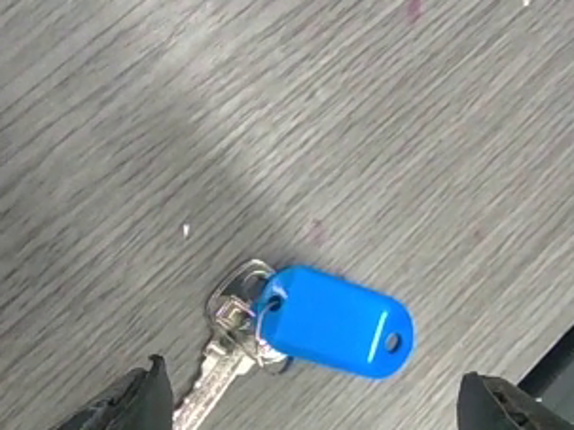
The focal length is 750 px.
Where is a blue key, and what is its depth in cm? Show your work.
Location: (322, 319)
Endpoints: (321, 362), (348, 283)
Span in pixels = sqrt((348 - 321)^2 + (362 - 283)^2) = 83 px
True span: about 2.1 cm
Distance from the camera = focal length * true span / span in pixels = 750 * 2.1 / 83 = 19.0 cm
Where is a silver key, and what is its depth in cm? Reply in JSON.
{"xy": [233, 351], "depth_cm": 18.0}
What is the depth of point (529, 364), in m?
0.230
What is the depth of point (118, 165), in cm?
15.8
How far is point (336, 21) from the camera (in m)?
0.174
